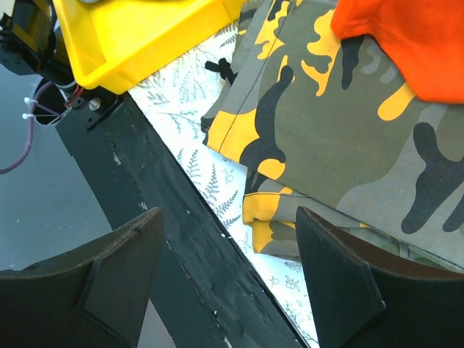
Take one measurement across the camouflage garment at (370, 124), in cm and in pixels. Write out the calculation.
True span ≈ 13.5 cm
Opposite edges: (331, 207), (397, 70)
Span in pixels = sqrt((397 - 331)^2 + (207 - 70)^2) = 152 px
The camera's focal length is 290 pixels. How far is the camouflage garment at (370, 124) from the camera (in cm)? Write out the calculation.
Distance from the camera = focal length * true span / span in pixels = 290 * 13.5 / 152 = 25.8 cm
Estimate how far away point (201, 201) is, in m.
0.335
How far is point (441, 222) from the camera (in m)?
0.219
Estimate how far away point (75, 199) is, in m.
0.393
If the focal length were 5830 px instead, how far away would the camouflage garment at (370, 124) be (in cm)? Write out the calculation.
Distance from the camera = focal length * true span / span in pixels = 5830 * 13.5 / 152 = 517.8 cm
